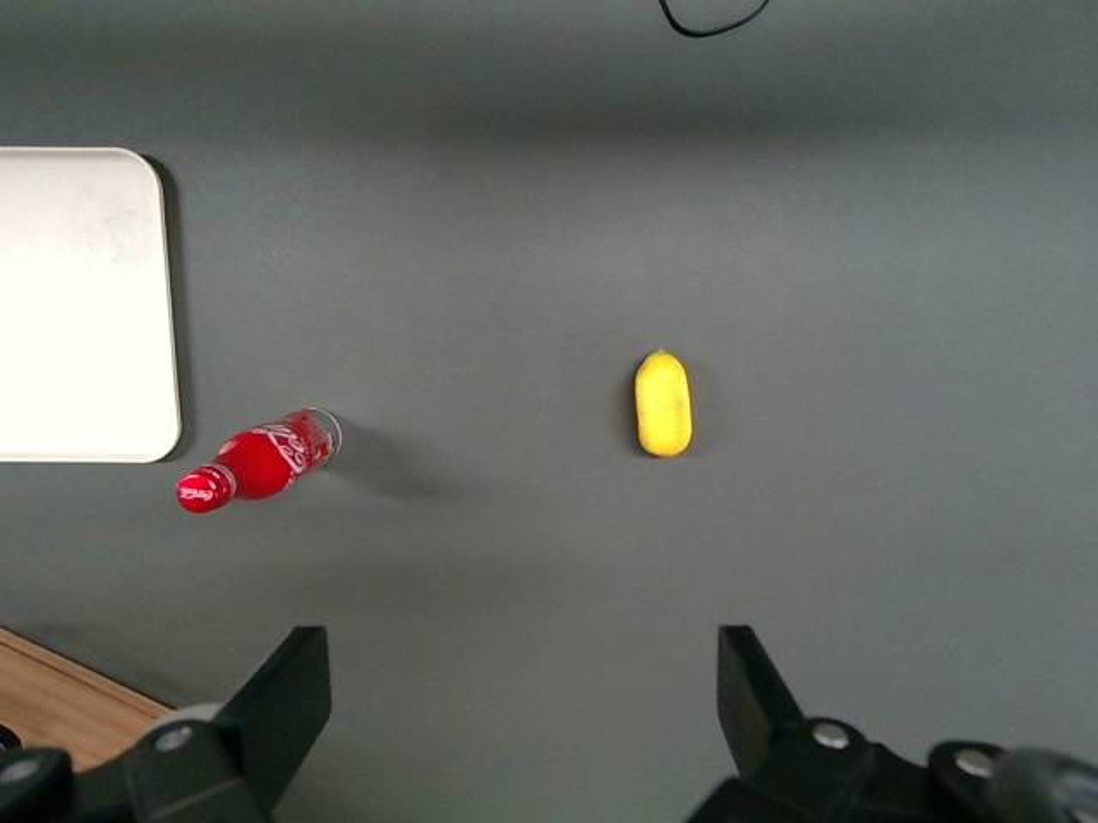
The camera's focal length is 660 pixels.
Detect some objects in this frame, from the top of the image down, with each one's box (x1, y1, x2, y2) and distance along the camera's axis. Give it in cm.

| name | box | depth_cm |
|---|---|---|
| white tray | [0, 147, 180, 463] | 58.0 |
| yellow toy fruit | [635, 350, 691, 458] | 53.2 |
| red coca-cola bottle | [177, 408, 340, 513] | 45.9 |
| brown wooden board | [0, 629, 168, 770] | 57.6 |

